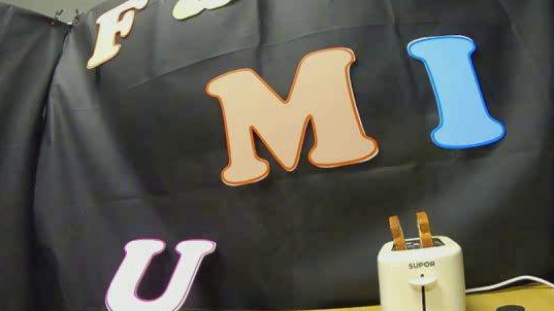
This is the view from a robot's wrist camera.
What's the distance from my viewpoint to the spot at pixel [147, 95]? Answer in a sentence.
In camera coordinates, the spot at pixel [147, 95] has a depth of 99.7 cm.
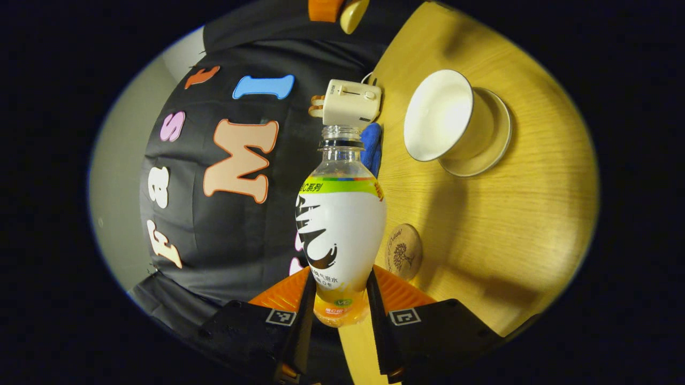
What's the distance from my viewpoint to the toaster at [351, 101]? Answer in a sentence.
In camera coordinates, the toaster at [351, 101] has a depth of 39.7 cm.
